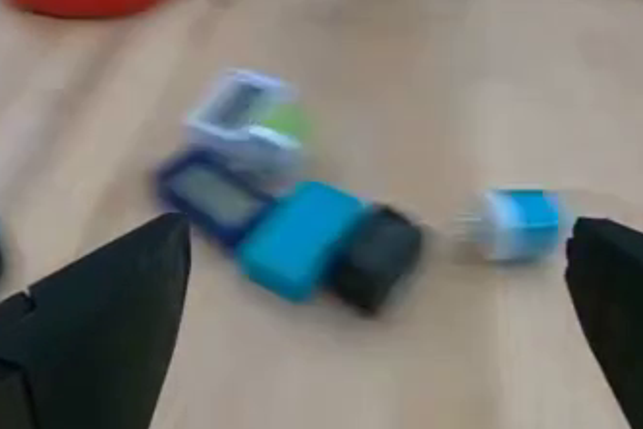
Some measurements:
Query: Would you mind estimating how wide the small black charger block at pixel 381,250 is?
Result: Approx. 3.0 centimeters
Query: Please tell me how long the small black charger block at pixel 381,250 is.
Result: Approx. 4.5 centimeters
